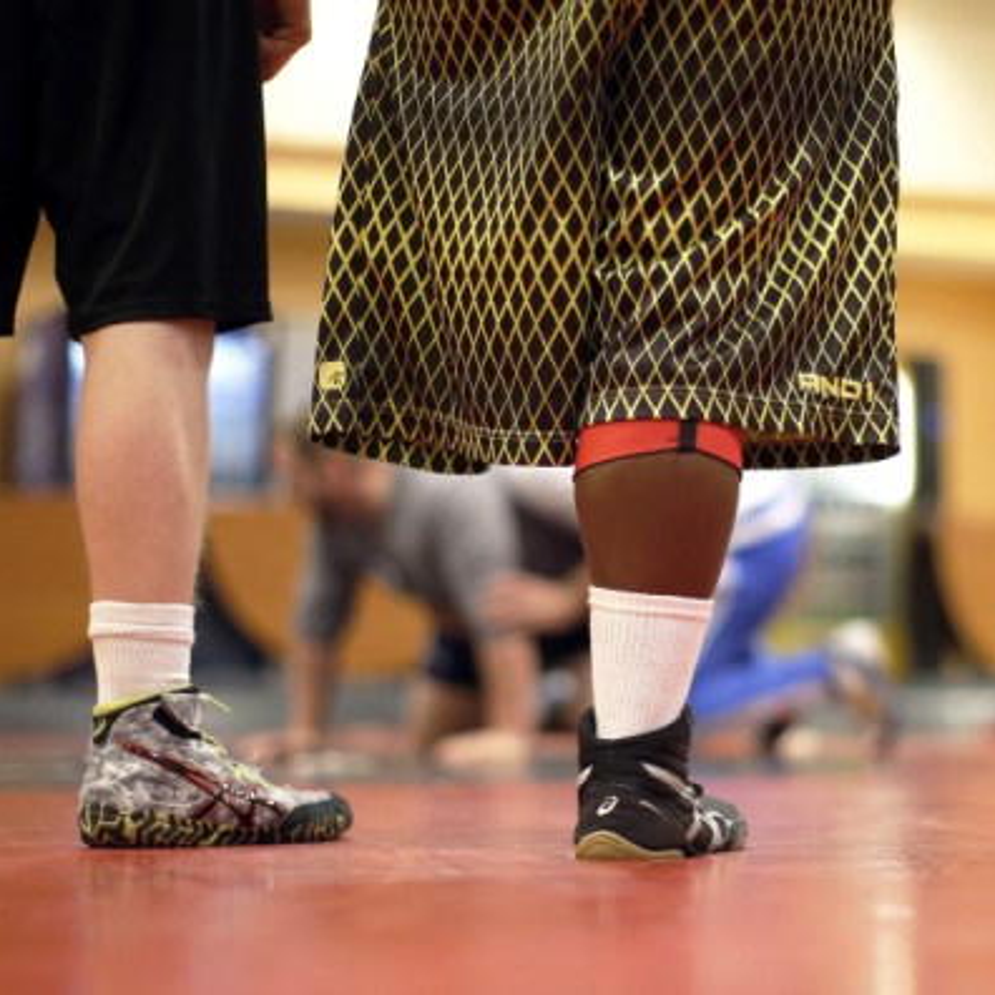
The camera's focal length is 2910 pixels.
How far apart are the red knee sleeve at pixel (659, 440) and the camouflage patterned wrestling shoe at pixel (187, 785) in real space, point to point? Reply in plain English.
The segment joining the red knee sleeve at pixel (659, 440) and the camouflage patterned wrestling shoe at pixel (187, 785) has a length of 0.57 metres.
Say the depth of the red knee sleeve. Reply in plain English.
The estimated depth of the red knee sleeve from the camera is 2.53 metres.
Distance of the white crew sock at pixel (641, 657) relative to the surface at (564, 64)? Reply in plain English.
Taking depth into account, the surface at (564, 64) and the white crew sock at pixel (641, 657) are 0.53 metres apart.
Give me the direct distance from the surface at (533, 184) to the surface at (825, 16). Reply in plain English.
The surface at (533, 184) and the surface at (825, 16) sit about 0.31 metres from each other.
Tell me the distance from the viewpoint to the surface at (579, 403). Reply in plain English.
The z-distance from the camera to the surface at (579, 403) is 2.62 metres.
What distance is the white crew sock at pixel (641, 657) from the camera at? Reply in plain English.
Looking through the camera, the white crew sock at pixel (641, 657) is about 2.56 metres away.
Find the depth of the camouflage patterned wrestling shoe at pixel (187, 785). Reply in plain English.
The estimated depth of the camouflage patterned wrestling shoe at pixel (187, 785) from the camera is 2.71 metres.
